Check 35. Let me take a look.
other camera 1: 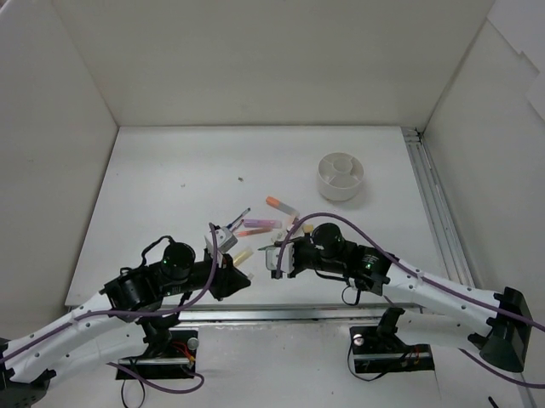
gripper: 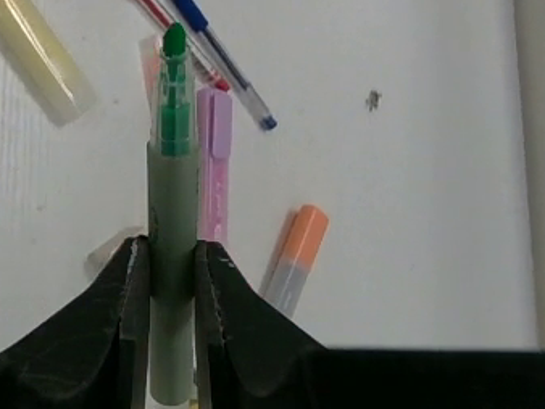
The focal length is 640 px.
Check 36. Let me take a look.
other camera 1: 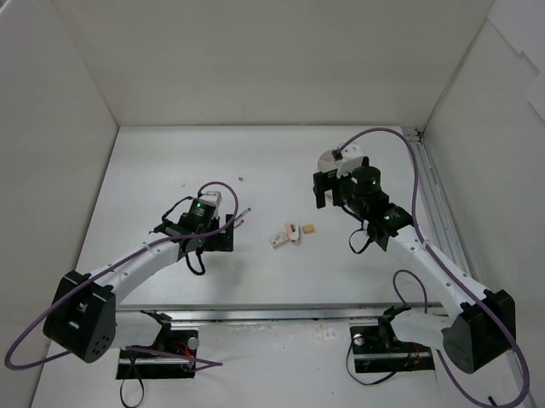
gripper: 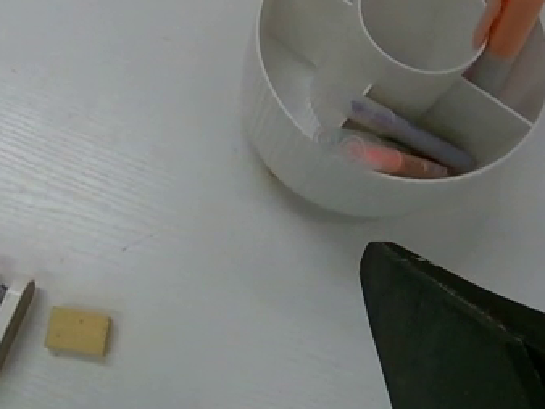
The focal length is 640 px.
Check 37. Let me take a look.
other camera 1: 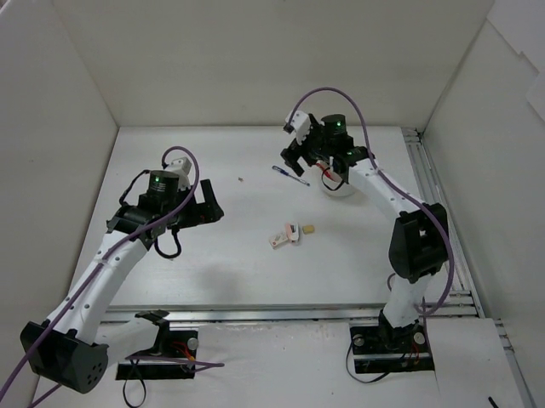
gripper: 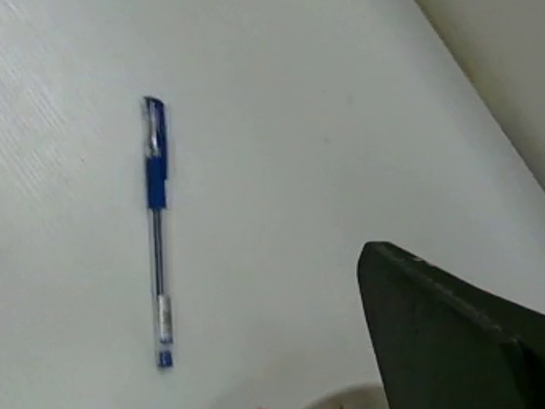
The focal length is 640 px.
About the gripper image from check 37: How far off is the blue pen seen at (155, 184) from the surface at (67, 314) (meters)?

roughly 0.086 meters

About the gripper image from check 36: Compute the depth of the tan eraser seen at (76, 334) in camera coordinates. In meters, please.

Estimated at 0.334 meters.

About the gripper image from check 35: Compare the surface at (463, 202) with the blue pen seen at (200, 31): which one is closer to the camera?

The blue pen seen at (200, 31) is closer.

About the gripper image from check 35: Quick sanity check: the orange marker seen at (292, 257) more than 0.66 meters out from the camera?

no

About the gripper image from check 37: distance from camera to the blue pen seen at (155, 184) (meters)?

The blue pen seen at (155, 184) sits about 0.351 meters away.

